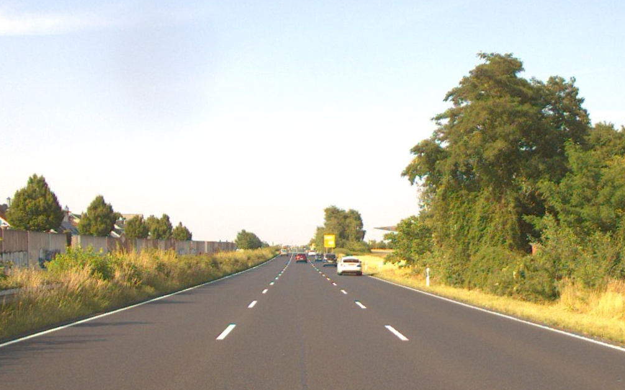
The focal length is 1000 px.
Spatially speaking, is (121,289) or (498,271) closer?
(121,289)

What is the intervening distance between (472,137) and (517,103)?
10.4ft

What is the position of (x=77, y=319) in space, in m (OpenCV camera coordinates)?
(-5.79, 2.91, 24.61)

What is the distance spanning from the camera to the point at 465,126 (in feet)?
167

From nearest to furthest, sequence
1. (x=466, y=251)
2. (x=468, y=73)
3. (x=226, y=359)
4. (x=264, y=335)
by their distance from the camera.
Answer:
(x=226, y=359) → (x=264, y=335) → (x=468, y=73) → (x=466, y=251)

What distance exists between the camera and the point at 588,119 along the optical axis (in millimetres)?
65702

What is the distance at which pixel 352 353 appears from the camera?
15799mm

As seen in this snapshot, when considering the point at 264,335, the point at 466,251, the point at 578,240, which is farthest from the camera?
the point at 466,251

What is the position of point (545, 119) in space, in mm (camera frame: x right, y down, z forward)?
(12458, -3848, 53865)

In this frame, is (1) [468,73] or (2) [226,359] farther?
(1) [468,73]

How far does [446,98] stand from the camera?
57.3 meters

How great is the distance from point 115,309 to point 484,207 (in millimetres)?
29784

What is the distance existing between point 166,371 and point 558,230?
35.6 m

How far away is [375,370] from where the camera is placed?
1359 cm

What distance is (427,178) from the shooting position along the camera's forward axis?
55.5 metres

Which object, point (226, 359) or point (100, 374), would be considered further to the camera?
point (226, 359)

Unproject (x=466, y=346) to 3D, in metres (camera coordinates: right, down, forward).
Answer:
(2.72, 2.55, 17.60)

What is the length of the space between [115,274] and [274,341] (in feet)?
47.9

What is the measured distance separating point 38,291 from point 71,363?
31.4ft

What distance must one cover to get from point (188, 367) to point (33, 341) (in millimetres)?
5142

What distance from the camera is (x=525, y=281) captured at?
42392 mm

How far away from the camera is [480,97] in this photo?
53.0 meters

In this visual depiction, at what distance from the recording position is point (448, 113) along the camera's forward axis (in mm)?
51712
